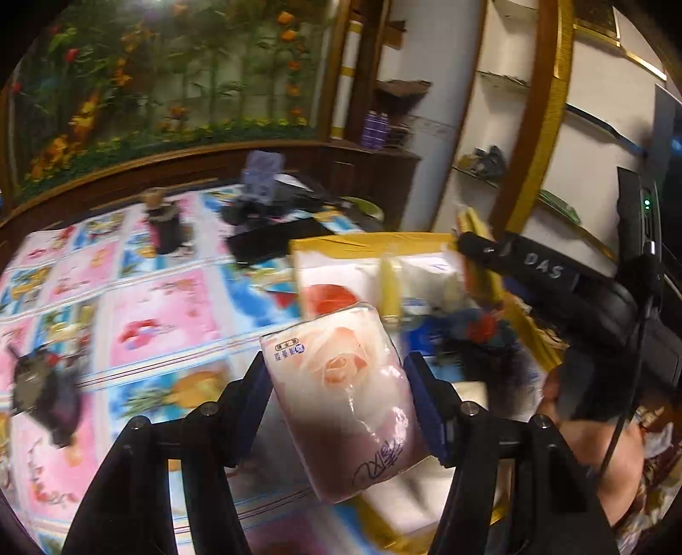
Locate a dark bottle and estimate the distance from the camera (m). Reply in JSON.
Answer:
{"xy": [164, 226], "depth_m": 0.297}

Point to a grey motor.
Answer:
(41, 384)

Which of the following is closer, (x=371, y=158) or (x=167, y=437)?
(x=167, y=437)

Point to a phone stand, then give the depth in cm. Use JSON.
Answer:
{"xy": [262, 179], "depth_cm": 35.6}

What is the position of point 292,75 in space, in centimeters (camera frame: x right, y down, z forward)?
(-24.7, -110.4, 102.1)

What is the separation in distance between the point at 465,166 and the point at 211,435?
1.303 m

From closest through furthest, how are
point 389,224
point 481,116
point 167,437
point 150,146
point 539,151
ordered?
1. point 167,437
2. point 539,151
3. point 150,146
4. point 481,116
5. point 389,224

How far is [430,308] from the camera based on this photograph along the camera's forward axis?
258 mm

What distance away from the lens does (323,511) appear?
132 mm

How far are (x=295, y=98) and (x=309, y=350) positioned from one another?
4.794ft

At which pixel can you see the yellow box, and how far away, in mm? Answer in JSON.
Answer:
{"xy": [367, 243], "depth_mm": 336}

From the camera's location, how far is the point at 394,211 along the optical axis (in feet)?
5.519

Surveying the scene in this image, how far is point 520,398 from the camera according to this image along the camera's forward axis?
187mm

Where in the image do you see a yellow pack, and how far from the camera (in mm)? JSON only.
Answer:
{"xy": [390, 290], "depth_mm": 244}

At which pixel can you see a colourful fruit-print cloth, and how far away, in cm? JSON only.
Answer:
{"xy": [162, 307], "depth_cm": 24.7}

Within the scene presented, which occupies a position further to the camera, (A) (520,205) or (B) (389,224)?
(B) (389,224)

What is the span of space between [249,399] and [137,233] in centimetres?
43.8

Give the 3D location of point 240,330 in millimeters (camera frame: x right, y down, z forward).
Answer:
(-99, 43, 246)

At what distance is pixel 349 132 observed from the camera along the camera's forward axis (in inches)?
55.25

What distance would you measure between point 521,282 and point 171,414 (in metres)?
0.262

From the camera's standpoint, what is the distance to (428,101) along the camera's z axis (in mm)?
1272

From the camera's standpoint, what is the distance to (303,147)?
4.045ft

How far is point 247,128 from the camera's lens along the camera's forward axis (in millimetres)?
1081
